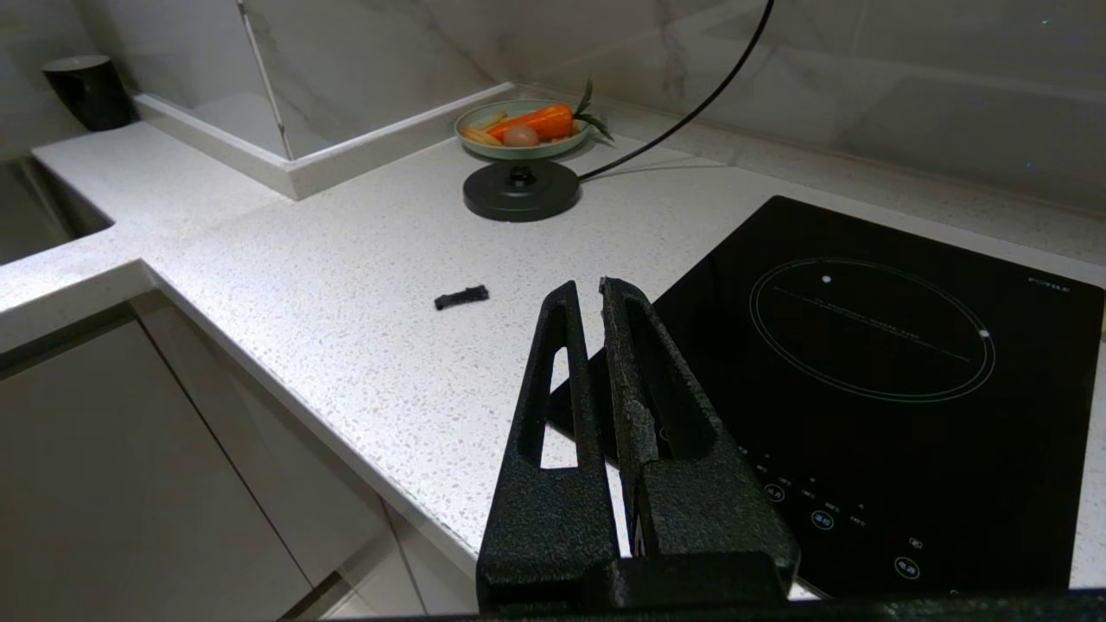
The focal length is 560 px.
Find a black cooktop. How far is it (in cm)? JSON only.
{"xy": [888, 351], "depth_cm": 44.3}
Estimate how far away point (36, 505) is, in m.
0.62
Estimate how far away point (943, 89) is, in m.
0.56
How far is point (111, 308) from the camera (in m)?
0.60
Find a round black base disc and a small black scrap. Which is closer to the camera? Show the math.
Round black base disc: pixel (520, 191), depth ≈ 65.6 cm
Small black scrap: pixel (473, 295), depth ≈ 52.1 cm
Comparison: 52.1 < 65.6
Closer to the camera: small black scrap
